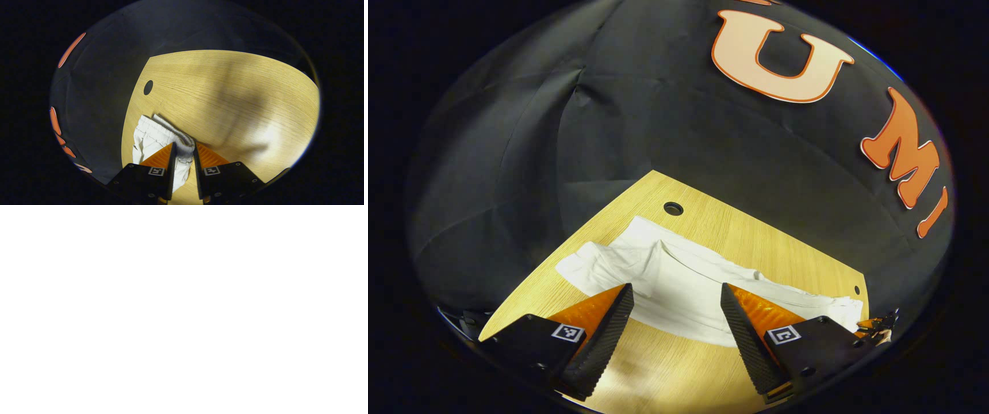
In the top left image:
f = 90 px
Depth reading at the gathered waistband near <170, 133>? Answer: 15.2 centimetres, roughly.
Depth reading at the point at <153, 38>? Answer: 29.3 centimetres, roughly.
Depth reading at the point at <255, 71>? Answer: 10.4 centimetres, roughly.
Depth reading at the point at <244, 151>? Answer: 9.2 centimetres, roughly.
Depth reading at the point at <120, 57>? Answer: 26.5 centimetres, roughly.
